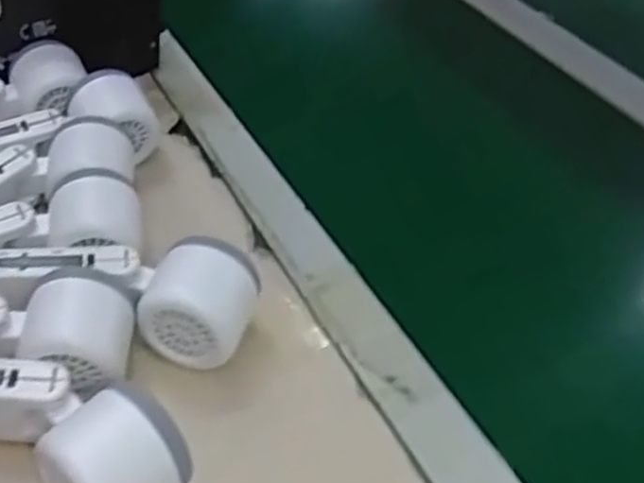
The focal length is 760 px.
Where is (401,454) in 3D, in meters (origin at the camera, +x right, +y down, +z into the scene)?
(0.036, 0.107, 0.419)

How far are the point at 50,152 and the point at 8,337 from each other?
151 mm

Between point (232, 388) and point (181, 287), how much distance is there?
0.219 ft

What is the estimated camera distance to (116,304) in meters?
0.400

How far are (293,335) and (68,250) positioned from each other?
14.1cm

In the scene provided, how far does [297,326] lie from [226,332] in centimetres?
6.3

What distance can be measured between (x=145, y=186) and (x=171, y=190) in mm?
21

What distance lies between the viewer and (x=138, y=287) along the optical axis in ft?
1.376

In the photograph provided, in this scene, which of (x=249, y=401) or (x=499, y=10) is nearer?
(x=249, y=401)

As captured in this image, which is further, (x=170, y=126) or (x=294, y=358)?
(x=170, y=126)

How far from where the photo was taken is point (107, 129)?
48.3 centimetres

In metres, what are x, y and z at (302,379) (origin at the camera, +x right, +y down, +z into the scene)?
(-0.014, 0.076, 0.440)

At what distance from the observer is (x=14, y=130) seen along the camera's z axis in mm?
479

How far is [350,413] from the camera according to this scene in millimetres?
429

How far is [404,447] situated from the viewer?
1.390ft

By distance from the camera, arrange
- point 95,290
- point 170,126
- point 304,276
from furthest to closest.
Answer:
point 170,126 → point 304,276 → point 95,290

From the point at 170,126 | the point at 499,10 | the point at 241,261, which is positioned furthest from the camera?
the point at 499,10

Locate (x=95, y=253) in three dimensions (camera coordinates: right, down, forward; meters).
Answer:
(-0.129, 0.008, 0.420)

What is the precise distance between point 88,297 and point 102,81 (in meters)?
0.190

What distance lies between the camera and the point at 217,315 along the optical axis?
40.8cm

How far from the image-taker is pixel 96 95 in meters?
0.516

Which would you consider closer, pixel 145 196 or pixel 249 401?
pixel 249 401

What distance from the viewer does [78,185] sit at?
44.2 cm
